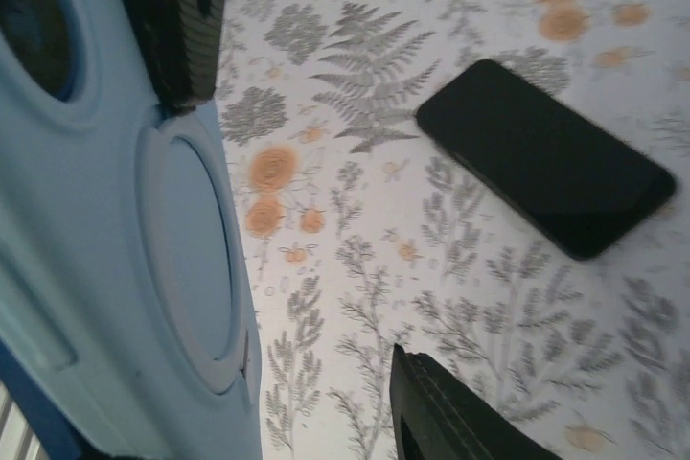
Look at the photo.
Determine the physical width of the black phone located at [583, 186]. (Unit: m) 0.071m
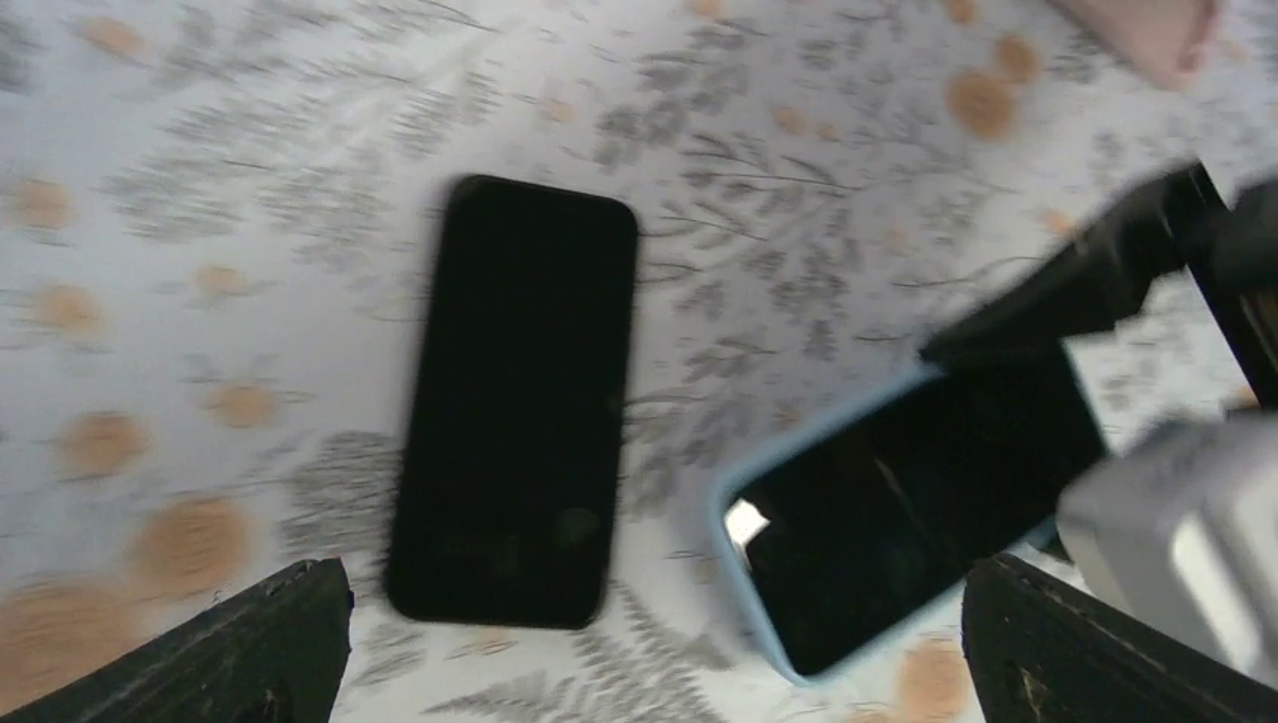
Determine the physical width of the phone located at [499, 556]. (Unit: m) 0.068m
